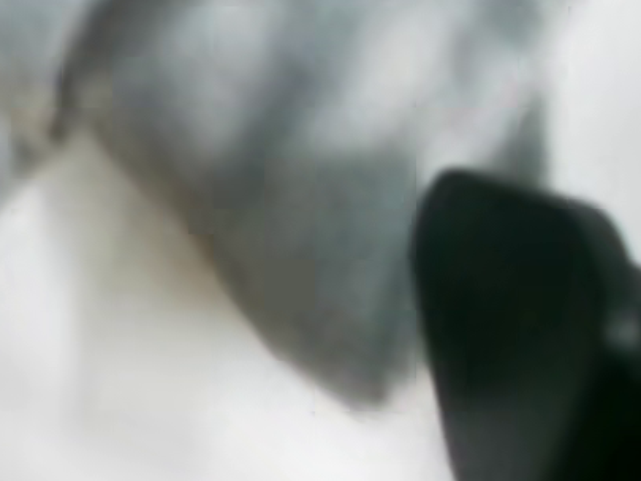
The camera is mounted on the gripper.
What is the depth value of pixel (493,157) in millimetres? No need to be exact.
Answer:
About 131 millimetres.
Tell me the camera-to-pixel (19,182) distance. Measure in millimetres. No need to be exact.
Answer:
Roughly 160 millimetres from the viewpoint.
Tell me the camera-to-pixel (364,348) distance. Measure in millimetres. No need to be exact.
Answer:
That's 136 millimetres.
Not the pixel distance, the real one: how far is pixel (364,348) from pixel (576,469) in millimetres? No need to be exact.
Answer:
I'd say 61 millimetres.
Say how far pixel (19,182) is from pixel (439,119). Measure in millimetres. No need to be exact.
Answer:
That's roughly 79 millimetres.
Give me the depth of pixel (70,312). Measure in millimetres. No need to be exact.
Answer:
Around 157 millimetres.
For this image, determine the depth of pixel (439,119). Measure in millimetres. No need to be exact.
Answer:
133 millimetres from the camera.
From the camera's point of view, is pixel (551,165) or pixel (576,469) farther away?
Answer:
Pixel (551,165).
